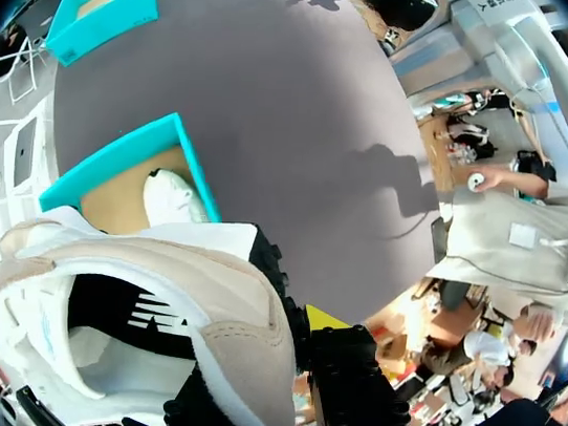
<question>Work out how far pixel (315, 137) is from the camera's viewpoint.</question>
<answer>480mm</answer>
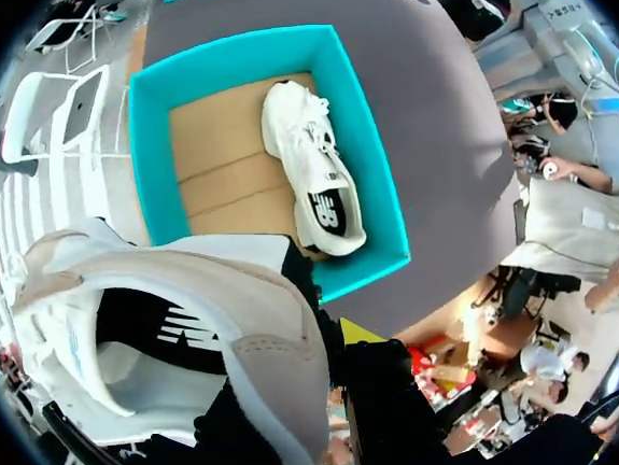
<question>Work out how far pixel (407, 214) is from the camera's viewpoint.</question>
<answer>434mm</answer>
